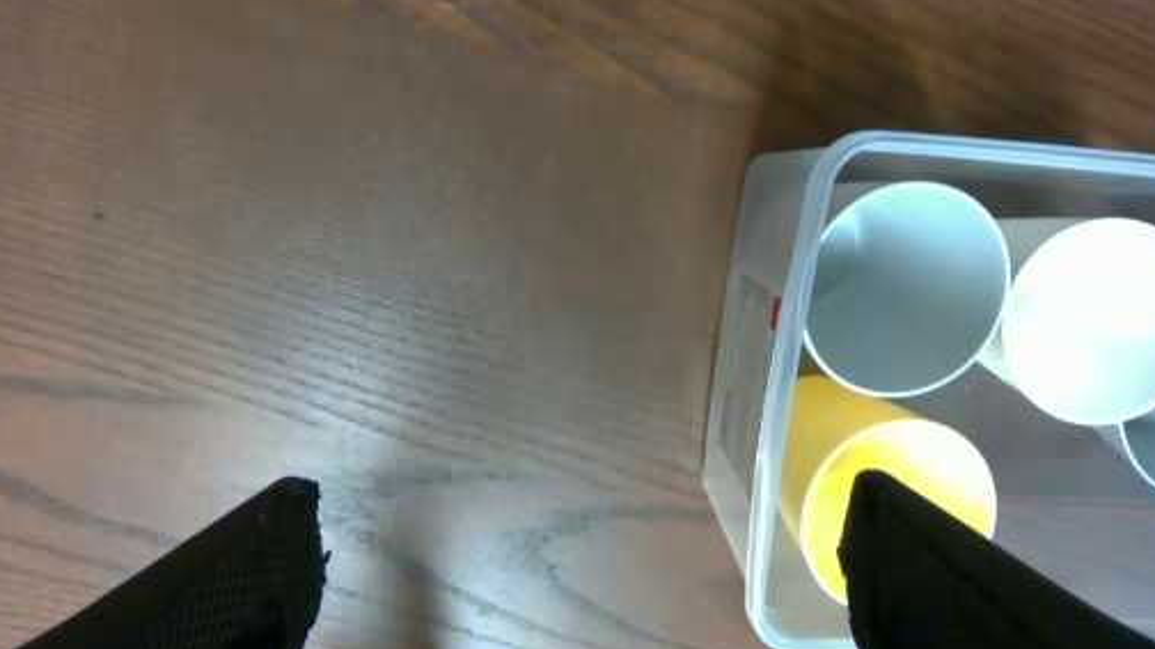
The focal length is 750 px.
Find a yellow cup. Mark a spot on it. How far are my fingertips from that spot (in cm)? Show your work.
Where the fingertips would meet: pixel (560, 512), depth ≈ 9.5 cm
Yellow cup: pixel (853, 432), depth ≈ 26.7 cm
Ahead = object depth − fingertip depth = 26.7 − 9.5 = 17.2 cm
Right of the fingertips ≈ 10.4 cm
Down from the fingertips ≈ 3.2 cm
Straight-line distance = √(ahead² + right² + down²) = √(17.2² + 10.4² + 3.2²) = 20.4 cm
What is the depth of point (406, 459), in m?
0.34
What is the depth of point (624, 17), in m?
0.32
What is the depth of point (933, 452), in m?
0.28
